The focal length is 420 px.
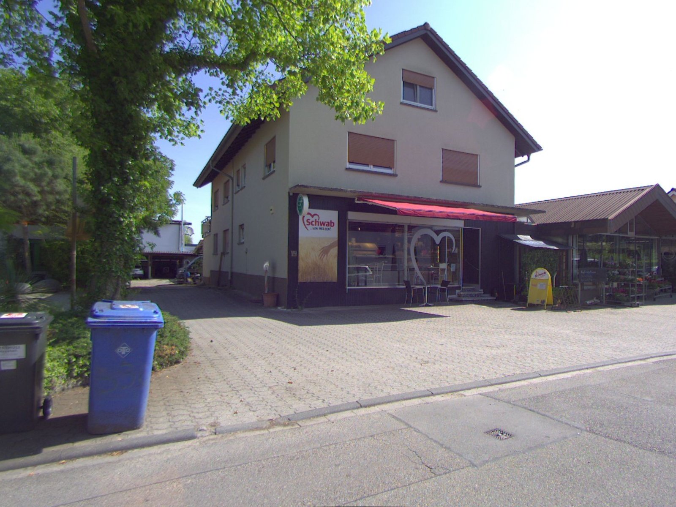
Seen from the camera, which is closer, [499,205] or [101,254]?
[101,254]

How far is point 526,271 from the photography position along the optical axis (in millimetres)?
15547

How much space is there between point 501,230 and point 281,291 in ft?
31.1

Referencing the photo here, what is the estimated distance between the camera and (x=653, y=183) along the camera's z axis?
16.4 m

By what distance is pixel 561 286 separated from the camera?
1591 cm

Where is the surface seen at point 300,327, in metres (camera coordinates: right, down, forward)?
(-0.84, 1.62, 9.49)

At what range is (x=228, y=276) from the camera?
21.3 metres

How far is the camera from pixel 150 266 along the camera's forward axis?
4884 cm

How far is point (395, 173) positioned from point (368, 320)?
6.32 m

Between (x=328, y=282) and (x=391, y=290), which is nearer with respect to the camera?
(x=328, y=282)

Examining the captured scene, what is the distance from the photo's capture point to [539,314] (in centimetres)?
1192

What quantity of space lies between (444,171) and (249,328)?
32.9 feet

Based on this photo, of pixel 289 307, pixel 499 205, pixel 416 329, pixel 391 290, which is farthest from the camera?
pixel 499 205

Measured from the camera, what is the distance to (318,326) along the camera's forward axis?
31.1 ft

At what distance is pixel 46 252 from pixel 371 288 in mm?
13325

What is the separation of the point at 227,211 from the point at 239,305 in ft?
31.9

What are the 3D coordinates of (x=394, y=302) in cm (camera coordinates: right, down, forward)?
(198, 164, 1441)

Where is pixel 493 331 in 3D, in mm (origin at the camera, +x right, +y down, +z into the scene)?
(3601, 1733, 9418)

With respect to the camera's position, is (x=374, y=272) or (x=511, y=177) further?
(x=511, y=177)

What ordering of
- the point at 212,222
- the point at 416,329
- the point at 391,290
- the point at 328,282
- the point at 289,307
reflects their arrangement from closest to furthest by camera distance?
the point at 416,329 < the point at 289,307 < the point at 328,282 < the point at 391,290 < the point at 212,222

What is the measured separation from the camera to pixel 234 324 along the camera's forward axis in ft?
31.9

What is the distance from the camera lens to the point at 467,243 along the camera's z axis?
16961 mm

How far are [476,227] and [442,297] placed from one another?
10.4 feet
